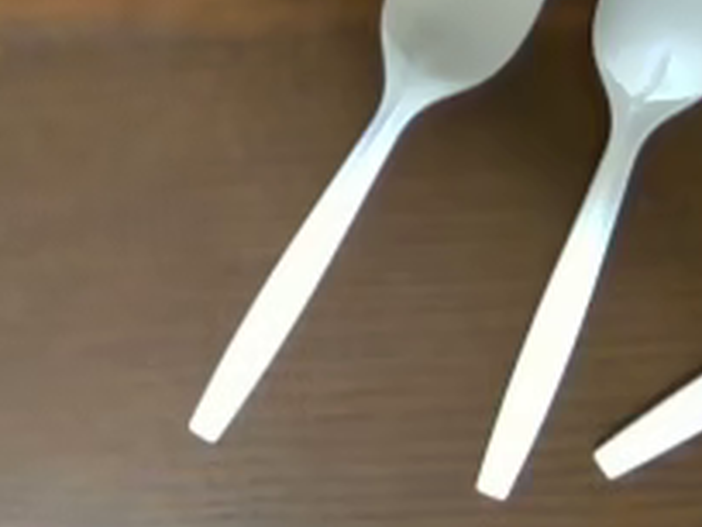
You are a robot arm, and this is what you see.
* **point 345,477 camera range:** 11.6 inches.
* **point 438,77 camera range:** 11.9 inches.
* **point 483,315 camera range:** 11.8 inches.
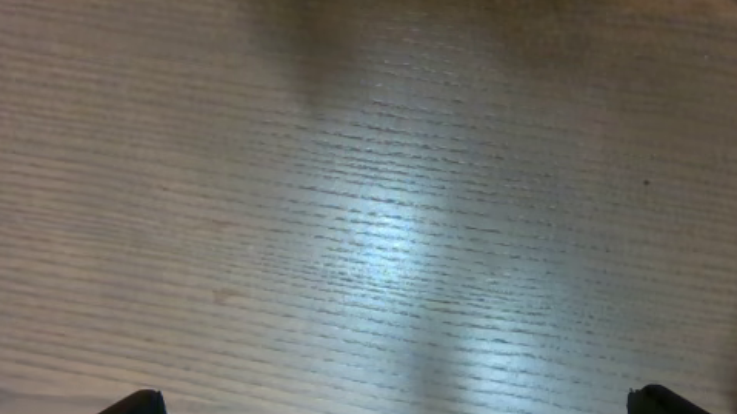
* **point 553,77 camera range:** 6.2 inches.
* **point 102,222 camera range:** 7.8 inches.
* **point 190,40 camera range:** 6.7 inches.
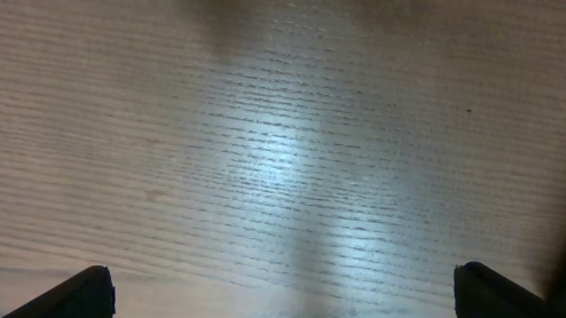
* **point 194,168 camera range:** 7.6 inches.
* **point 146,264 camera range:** 8.9 inches.
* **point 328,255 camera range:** 8.3 inches.
